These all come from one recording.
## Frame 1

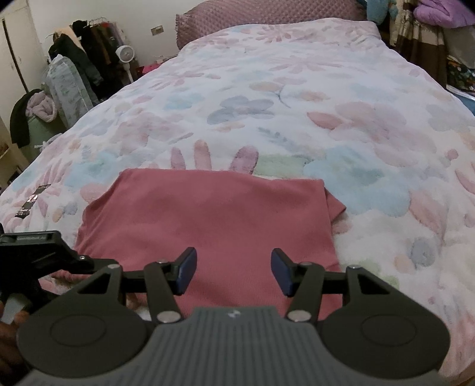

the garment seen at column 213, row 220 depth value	29.6 cm
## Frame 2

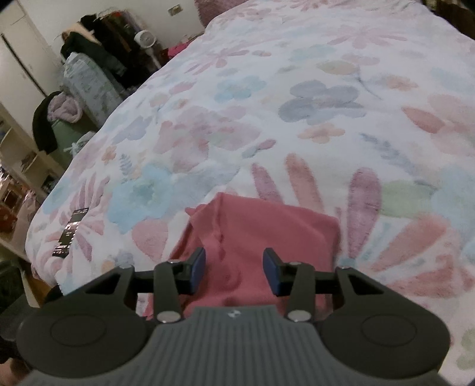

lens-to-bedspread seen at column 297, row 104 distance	43.8 cm
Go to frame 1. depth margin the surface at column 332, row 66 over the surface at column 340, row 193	44.0 cm
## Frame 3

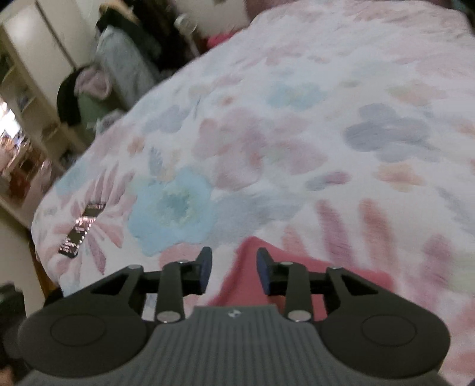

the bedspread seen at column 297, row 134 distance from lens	40.1 cm
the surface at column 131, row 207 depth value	41.8 cm
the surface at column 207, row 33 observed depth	223.9 cm
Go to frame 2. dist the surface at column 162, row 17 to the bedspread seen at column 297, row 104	275.3 cm
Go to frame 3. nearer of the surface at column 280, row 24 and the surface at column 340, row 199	the surface at column 340, row 199
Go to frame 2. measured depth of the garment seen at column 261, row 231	25.4 cm
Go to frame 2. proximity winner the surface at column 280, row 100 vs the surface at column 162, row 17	the surface at column 280, row 100
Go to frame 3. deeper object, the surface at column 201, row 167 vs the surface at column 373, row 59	the surface at column 373, row 59
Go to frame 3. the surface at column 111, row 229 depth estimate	38.9 cm
